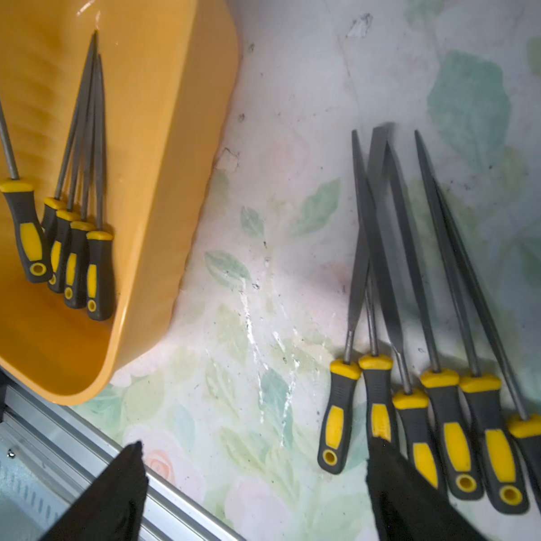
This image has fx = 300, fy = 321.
On the wrist cam picture, the shallow yellow-orange plastic storage box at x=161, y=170 is away from where the fingers aim, vertically, by 2.6 inches up.
The camera is separated from the shallow yellow-orange plastic storage box by 5.3 inches.
To grasp the shallow yellow-orange plastic storage box, the jaws have to slide left.
